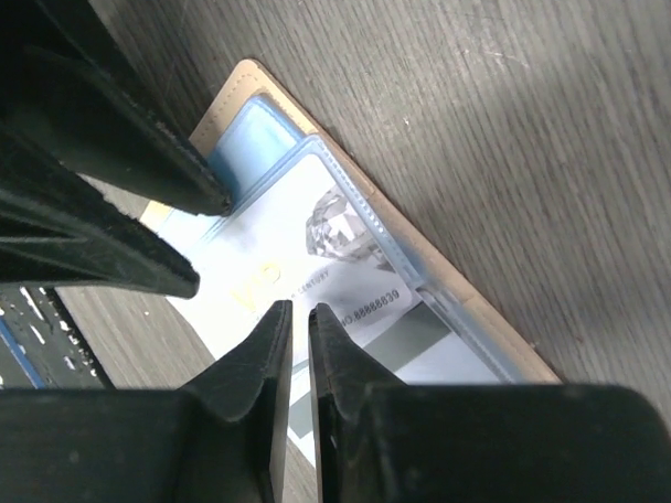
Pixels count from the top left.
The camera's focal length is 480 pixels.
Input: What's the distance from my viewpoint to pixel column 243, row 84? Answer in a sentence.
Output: The depth at pixel column 243, row 84 is 14.7 centimetres.
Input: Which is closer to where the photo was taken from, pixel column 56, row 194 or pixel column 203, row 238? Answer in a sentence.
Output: Looking at pixel column 56, row 194 and pixel column 203, row 238, the camera sits closer to pixel column 56, row 194.
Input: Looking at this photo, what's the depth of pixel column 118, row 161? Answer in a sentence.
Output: Pixel column 118, row 161 appears at a camera distance of 14.7 centimetres.
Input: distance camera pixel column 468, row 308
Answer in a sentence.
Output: In this image, the depth of pixel column 468, row 308 is roughly 14.5 centimetres.
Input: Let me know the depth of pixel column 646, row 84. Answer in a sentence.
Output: From where the picture was taken, pixel column 646, row 84 is about 11.1 centimetres away.
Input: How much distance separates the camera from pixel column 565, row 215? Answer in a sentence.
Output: From where the picture was taken, pixel column 565, row 215 is about 12.8 centimetres away.
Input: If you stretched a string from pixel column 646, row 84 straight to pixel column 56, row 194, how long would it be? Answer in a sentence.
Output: The real-world distance between pixel column 646, row 84 and pixel column 56, row 194 is approximately 13.7 centimetres.
